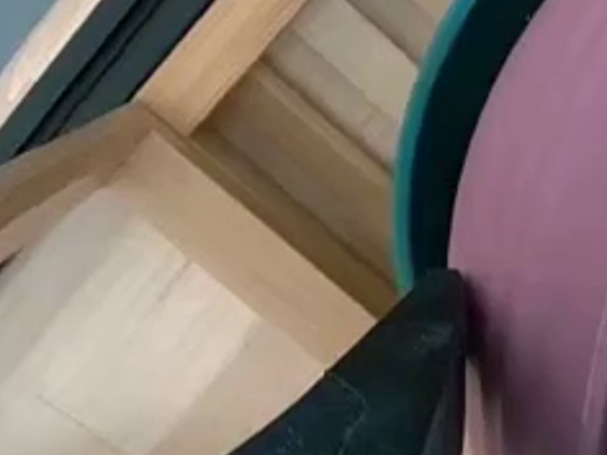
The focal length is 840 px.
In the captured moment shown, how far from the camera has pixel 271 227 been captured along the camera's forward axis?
8.42 inches

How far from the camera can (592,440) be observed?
76 millimetres

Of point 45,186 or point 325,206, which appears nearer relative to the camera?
point 45,186

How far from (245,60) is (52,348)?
10.3cm

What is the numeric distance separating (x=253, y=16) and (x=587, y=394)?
14.9 centimetres

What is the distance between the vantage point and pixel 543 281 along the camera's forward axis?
8.4 centimetres

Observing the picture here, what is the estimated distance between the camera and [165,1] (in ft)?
0.684

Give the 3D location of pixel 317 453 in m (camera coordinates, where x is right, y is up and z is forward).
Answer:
(0.001, -0.016, 0.062)

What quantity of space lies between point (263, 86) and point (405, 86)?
0.037 metres

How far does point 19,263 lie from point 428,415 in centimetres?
19.8

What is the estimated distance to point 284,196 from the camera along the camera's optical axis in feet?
0.756

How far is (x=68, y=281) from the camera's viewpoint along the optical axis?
0.245 metres

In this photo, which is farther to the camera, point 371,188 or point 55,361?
point 55,361

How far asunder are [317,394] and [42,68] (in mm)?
168

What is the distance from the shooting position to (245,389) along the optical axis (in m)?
0.250

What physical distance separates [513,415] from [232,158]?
0.479ft

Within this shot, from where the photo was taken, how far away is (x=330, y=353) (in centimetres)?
22.4

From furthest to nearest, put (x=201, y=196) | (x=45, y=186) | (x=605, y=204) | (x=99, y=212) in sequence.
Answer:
1. (x=99, y=212)
2. (x=201, y=196)
3. (x=45, y=186)
4. (x=605, y=204)

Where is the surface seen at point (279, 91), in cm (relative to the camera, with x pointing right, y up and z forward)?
(-0.6, 3.6, 22.1)

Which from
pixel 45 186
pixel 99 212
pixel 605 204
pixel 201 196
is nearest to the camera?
pixel 605 204

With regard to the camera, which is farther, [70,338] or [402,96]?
[70,338]

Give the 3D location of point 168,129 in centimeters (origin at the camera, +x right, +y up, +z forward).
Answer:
(-3.2, 2.4, 21.3)

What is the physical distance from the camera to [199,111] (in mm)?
212
